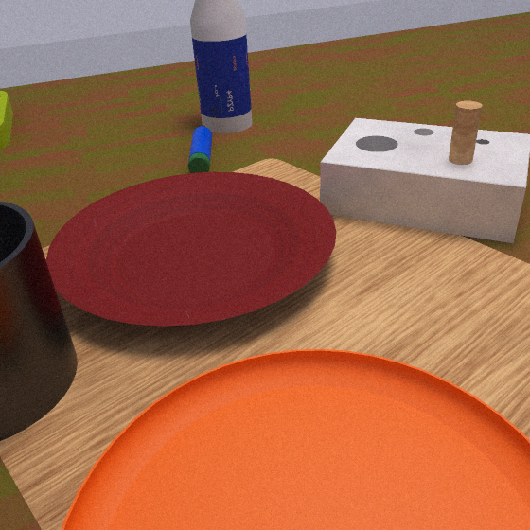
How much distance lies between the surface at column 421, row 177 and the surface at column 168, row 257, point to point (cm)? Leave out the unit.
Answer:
16.5
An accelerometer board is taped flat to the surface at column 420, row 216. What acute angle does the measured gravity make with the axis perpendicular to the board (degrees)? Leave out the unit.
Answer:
90
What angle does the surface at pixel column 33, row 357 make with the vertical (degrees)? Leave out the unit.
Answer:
0
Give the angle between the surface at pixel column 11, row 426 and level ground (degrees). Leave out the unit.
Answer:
90
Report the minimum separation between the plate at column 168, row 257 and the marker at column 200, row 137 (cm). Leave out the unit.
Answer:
3.2
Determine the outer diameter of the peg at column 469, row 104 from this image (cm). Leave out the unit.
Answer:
1.5
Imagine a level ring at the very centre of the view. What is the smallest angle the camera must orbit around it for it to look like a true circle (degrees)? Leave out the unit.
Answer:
56
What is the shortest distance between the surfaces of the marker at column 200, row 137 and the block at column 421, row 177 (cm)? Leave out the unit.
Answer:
10.3
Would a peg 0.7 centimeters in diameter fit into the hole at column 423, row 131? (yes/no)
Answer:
Yes
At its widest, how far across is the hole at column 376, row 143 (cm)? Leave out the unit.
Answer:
2.9
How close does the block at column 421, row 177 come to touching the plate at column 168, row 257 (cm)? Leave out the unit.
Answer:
0.9
